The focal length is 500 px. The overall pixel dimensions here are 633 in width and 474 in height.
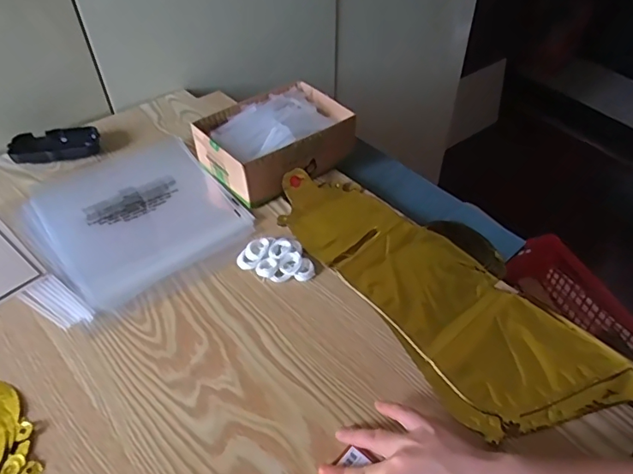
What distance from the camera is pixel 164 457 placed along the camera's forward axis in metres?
0.436

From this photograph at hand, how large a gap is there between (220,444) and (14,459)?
0.549ft

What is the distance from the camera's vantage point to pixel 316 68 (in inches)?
41.49

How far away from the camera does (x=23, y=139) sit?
2.364 ft

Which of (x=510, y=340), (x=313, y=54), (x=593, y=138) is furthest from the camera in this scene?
(x=593, y=138)

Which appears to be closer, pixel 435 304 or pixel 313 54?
pixel 435 304

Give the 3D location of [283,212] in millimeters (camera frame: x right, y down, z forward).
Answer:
(-41, -31, 639)

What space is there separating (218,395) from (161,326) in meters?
0.105

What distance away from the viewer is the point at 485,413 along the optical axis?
45.1 centimetres

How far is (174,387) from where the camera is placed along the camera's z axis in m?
0.481

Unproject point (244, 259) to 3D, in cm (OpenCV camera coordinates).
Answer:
(-8.2, 2.6, 58.1)

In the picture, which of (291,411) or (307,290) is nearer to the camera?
(291,411)

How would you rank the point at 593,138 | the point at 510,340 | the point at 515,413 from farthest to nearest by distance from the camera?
the point at 593,138 → the point at 510,340 → the point at 515,413

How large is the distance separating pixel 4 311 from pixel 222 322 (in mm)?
227

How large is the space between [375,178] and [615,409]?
0.421 metres

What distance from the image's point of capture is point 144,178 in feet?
2.252

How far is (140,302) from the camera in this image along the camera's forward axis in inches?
21.73

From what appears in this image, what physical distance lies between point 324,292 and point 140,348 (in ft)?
0.638

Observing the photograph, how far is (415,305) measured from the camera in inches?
21.11

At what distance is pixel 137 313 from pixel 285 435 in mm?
210

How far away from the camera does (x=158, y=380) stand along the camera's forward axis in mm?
486

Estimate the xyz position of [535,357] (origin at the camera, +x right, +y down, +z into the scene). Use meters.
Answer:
(0.220, 0.121, 0.486)

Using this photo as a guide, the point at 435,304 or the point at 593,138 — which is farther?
the point at 593,138
